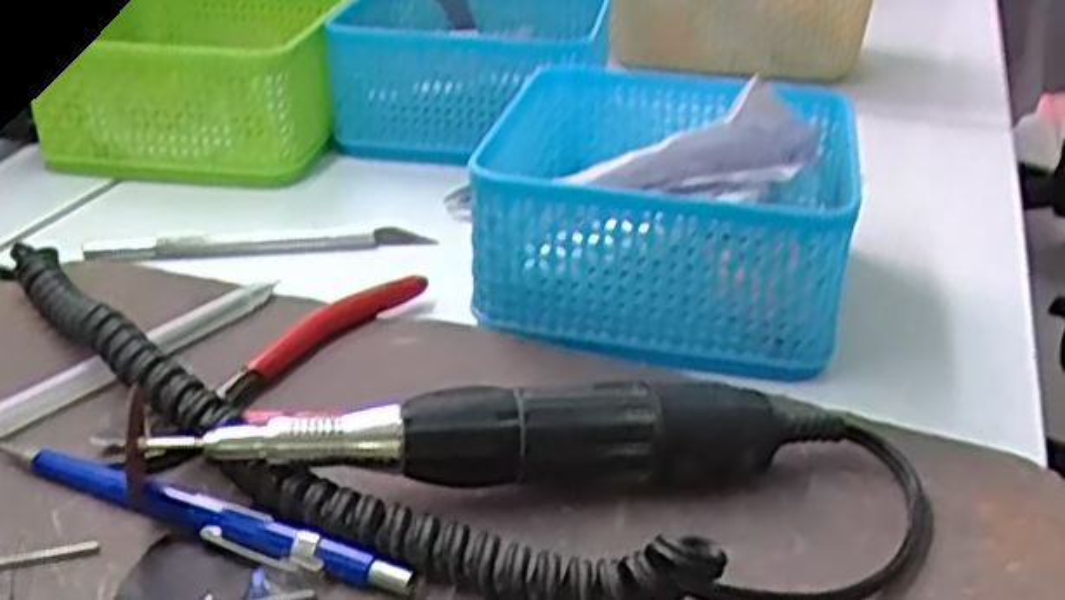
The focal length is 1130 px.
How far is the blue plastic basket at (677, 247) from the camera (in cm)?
42.8
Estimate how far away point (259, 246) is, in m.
0.455
